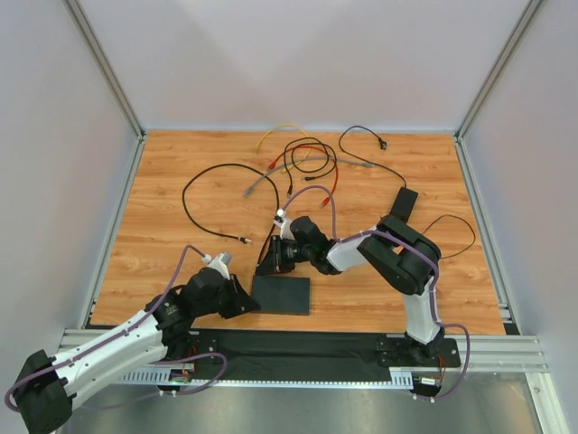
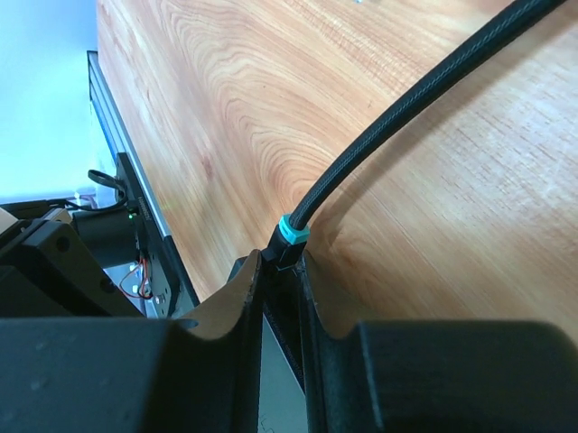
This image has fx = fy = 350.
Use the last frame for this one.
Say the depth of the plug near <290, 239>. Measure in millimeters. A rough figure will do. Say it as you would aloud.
one hundred twenty-eight millimetres
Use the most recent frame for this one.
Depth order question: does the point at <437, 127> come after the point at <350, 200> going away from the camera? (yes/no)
no
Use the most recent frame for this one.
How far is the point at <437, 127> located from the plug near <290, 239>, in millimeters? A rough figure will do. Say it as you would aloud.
sixty-one millimetres
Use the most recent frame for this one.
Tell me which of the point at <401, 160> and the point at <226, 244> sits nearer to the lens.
the point at <401, 160>
